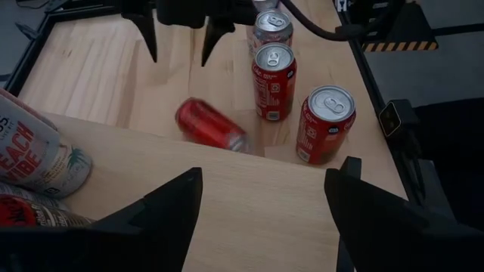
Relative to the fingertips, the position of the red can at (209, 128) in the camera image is higher.
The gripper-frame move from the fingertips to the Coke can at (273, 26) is 0.034 metres to the right, 0.088 metres up and 0.307 metres forward.
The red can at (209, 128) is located 0.266 metres from the end effector's fingertips.
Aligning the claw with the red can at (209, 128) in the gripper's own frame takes 0.063 metres to the left and 0.057 metres down.
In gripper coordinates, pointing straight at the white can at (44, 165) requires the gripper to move down.
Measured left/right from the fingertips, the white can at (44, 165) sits 0.177 metres to the left.
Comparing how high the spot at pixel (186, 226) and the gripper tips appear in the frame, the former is lower.
